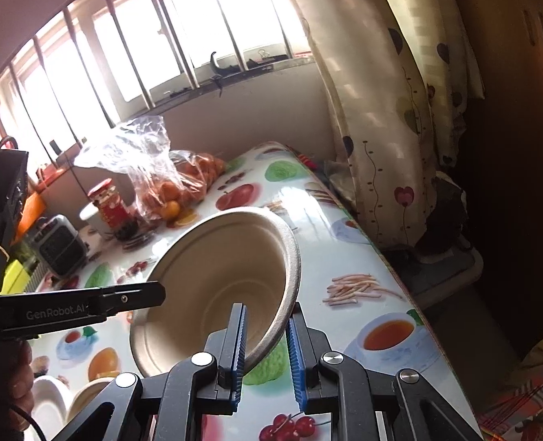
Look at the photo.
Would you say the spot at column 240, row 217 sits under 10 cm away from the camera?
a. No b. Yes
a
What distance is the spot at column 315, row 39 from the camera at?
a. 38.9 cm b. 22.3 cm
a
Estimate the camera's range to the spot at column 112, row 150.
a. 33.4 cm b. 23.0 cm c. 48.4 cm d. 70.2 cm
c
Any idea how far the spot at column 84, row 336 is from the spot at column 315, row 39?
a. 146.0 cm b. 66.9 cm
b
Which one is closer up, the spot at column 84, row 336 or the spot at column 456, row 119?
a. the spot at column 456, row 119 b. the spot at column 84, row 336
b
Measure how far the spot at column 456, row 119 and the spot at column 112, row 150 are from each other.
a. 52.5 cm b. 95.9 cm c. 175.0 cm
b
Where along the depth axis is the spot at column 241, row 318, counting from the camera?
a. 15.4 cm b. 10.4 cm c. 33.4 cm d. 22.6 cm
b
